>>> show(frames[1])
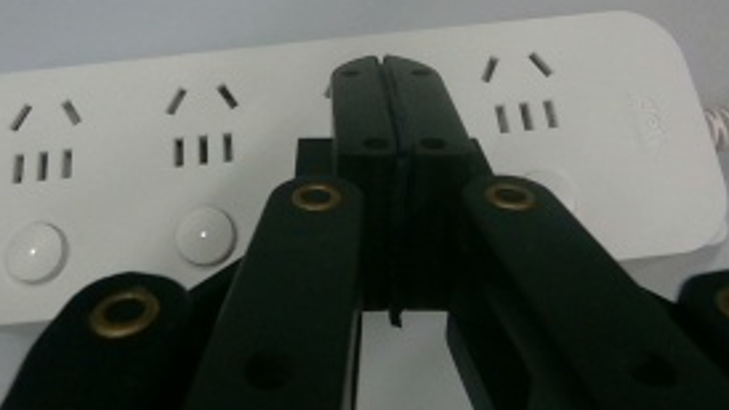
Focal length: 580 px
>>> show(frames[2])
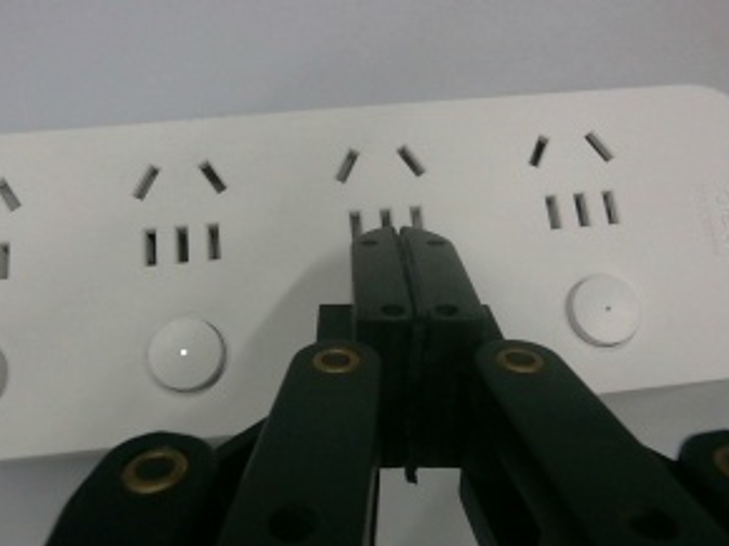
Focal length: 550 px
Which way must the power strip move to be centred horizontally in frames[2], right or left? right
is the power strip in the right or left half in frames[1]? left
